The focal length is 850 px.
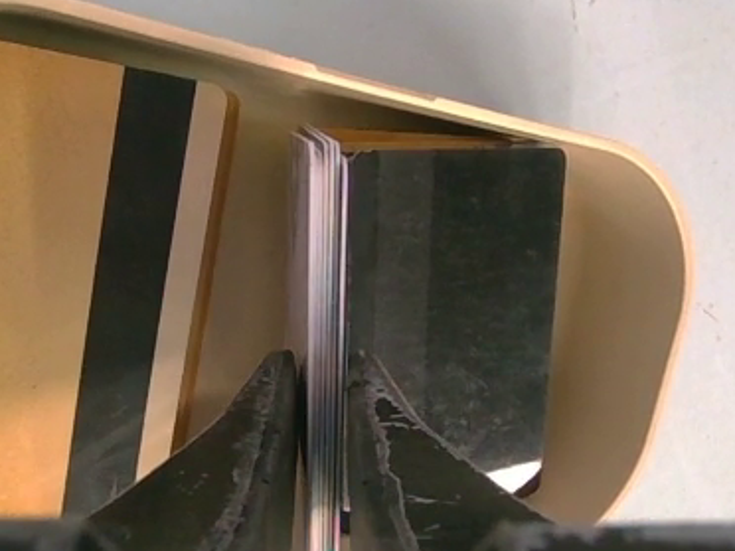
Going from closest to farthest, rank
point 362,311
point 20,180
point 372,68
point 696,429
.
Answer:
point 20,180 → point 362,311 → point 372,68 → point 696,429

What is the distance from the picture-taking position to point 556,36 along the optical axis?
223 mm

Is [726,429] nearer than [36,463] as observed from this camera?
No

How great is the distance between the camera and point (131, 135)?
0.470 ft

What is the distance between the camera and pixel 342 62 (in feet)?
0.65

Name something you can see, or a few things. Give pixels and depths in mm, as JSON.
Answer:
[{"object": "dark grey card", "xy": [465, 285], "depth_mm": 179}, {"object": "thin pale-edged plastic card", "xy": [321, 247], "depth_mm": 143}]

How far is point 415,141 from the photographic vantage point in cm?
17.7

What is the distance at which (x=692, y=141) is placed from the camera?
25.4 cm

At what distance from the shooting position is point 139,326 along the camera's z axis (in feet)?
0.50

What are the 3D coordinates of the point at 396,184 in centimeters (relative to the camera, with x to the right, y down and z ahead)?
(0.5, -1.8, 16.9)

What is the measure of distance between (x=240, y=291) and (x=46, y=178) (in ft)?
0.20

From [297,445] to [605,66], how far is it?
6.00 inches

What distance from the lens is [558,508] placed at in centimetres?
22.0

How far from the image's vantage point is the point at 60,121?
0.14 metres

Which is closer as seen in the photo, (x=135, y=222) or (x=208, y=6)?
(x=135, y=222)

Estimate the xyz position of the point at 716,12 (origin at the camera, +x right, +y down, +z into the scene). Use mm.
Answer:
(100, -76, 247)

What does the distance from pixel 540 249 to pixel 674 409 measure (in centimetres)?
12.1

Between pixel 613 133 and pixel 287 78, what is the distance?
117 millimetres
